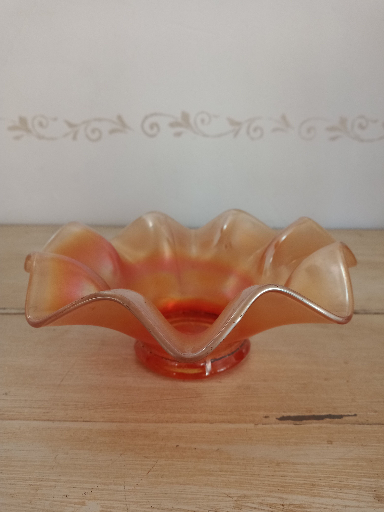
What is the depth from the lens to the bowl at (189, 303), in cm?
27.2
